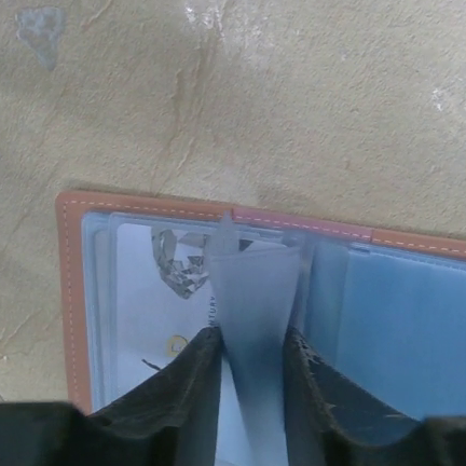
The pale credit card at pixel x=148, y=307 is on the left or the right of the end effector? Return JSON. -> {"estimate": "left"}
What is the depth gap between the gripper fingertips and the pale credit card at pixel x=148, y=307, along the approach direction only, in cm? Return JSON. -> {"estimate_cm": 1.2}
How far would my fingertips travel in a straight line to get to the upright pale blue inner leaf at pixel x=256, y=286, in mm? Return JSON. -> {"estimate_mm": 25}
